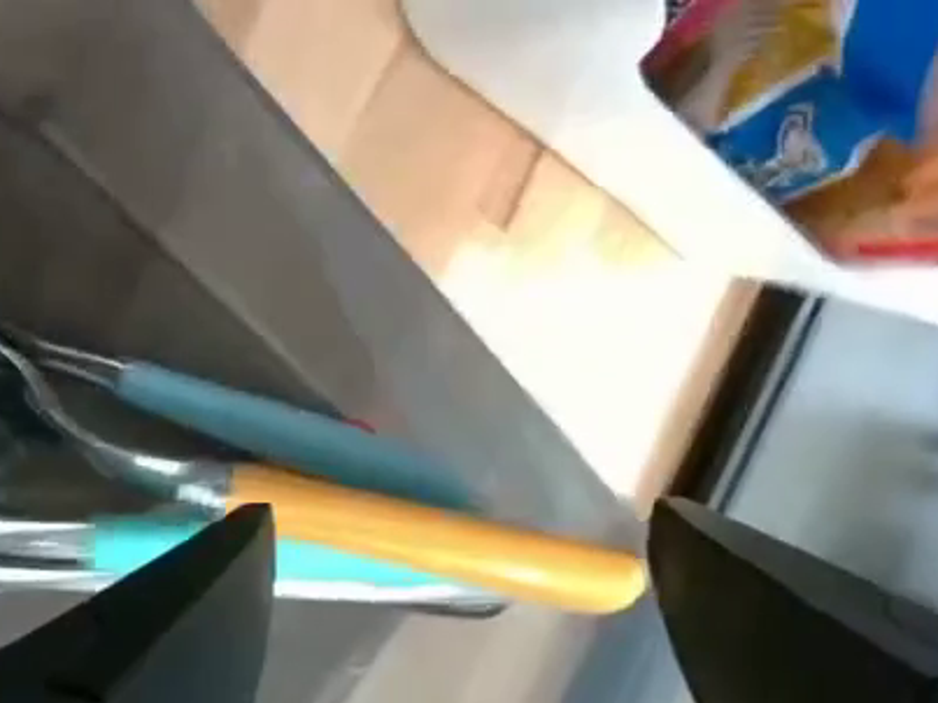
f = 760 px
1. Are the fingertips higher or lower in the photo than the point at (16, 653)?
Higher.
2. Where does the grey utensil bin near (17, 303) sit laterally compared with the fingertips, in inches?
3.5 in left.
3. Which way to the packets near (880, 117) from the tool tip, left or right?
Right.
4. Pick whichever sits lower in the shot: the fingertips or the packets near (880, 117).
The fingertips.
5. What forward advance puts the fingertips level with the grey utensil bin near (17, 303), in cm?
5.4 cm.
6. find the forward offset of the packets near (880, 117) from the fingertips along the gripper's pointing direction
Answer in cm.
4.9 cm.
